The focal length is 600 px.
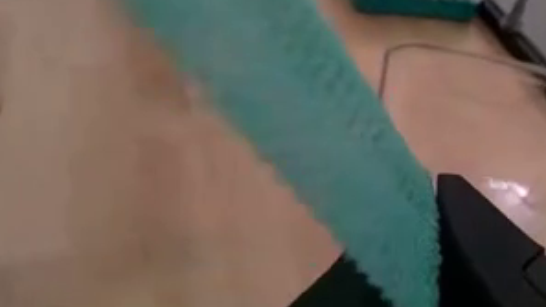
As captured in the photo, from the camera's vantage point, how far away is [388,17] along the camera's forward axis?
0.628 metres

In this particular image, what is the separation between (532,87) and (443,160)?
17.0 cm

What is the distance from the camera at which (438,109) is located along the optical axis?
1.742 feet

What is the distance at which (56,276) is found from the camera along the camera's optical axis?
1.213 ft

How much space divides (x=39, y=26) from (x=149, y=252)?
249 millimetres

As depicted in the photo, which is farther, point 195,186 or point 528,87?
point 528,87

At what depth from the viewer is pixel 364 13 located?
62.6cm

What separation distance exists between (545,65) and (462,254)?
593mm

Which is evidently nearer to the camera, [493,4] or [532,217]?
[532,217]

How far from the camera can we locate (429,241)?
7.9 cm

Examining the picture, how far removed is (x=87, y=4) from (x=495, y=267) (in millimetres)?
547

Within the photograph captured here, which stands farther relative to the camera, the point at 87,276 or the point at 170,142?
the point at 170,142

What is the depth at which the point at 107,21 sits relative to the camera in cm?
54.6

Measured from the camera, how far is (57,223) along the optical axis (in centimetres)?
39.6

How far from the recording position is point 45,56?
1.649 ft

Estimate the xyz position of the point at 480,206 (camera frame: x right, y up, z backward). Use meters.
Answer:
(0.031, -0.008, -0.088)

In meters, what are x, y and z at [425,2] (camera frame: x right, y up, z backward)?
(0.166, 0.164, -0.622)
